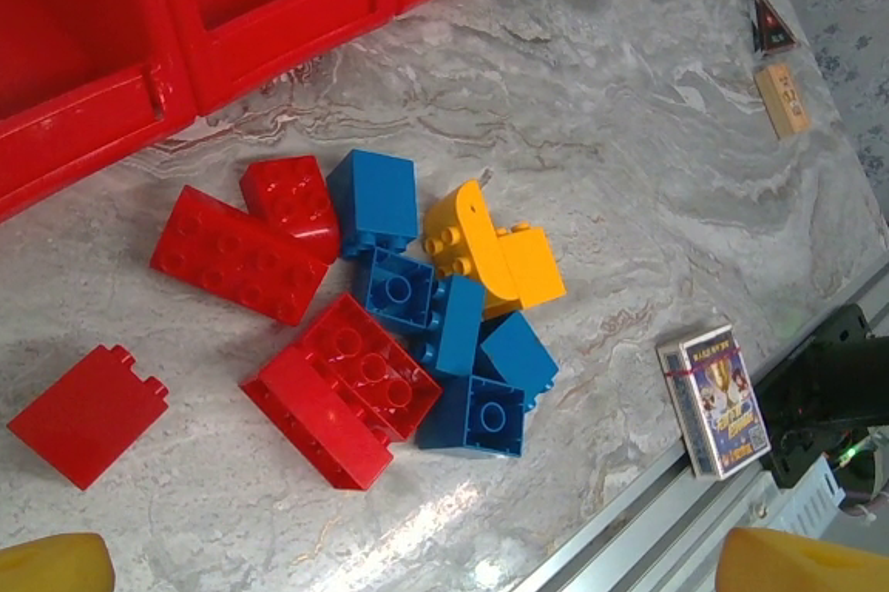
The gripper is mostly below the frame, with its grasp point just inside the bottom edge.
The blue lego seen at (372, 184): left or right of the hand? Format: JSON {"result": "left"}
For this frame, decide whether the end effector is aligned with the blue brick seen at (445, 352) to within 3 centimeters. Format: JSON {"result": false}
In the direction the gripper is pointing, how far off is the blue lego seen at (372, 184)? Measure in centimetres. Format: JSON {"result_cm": 20.6}
